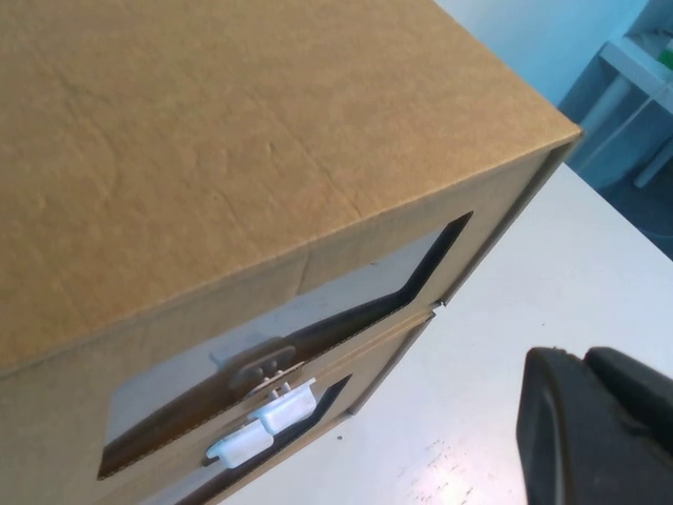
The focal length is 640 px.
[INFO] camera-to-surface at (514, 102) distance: 28.4 cm
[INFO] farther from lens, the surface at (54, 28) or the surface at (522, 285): The surface at (522, 285)
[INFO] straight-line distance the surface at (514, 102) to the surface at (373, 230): 11.0 cm
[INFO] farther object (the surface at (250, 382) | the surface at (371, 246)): The surface at (250, 382)
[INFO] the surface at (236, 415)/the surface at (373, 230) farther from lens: The surface at (236, 415)
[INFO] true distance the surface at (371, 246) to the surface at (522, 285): 45.6 cm
